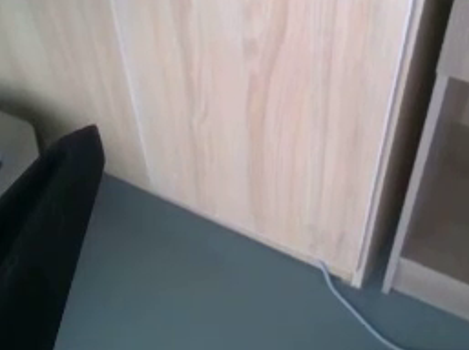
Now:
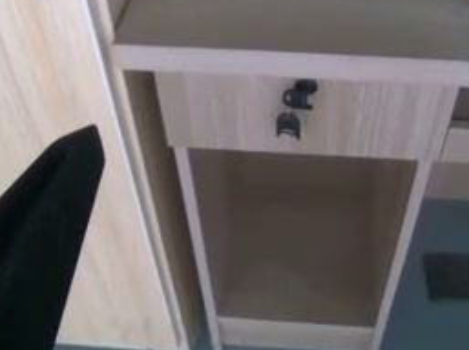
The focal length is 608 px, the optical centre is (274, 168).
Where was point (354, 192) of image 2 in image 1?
out of view
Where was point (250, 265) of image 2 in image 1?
[441, 224]
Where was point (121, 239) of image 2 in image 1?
[357, 149]
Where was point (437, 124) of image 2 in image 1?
out of view
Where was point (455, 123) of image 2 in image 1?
out of view
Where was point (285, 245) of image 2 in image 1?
out of view
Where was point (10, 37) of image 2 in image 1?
out of view
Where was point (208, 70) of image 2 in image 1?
out of view
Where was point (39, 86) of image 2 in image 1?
out of view
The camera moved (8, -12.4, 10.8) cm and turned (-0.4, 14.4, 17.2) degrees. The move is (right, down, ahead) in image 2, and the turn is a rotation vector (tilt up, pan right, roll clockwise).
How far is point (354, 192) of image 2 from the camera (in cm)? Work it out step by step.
Same point in image 1: out of view, so can't triangulate
Depth ≈ 113.7 cm
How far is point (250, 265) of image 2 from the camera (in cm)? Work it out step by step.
Same point in image 1: (441, 224)
Lens distortion: small
Without the rotation = (441, 224) rotated by (0.4, -14.4, -17.2) degrees = (294, 190)
Disparity in y = 190 - 265 = -75 px
Pixels from centre = 190 - 168 = 22 px
Depth = (focal length · move down - pixels from centre · move ahead) / disparity = (608 · (-12.4) - 22 · 10.8) / (-75) = (-7539.2 - 237.6) / (-75) = -7776.8 / (-75) = 103.7 cm
